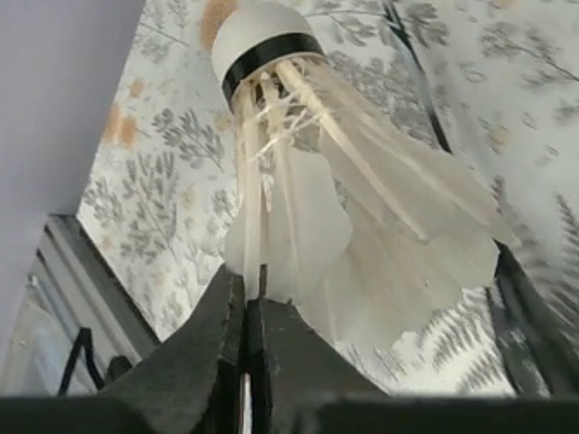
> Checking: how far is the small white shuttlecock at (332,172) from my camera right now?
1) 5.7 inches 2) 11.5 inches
1
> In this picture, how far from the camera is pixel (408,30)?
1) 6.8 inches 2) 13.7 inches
2
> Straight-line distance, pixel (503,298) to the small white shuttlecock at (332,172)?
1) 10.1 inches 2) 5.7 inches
2
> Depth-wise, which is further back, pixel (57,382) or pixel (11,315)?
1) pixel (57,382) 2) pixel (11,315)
2
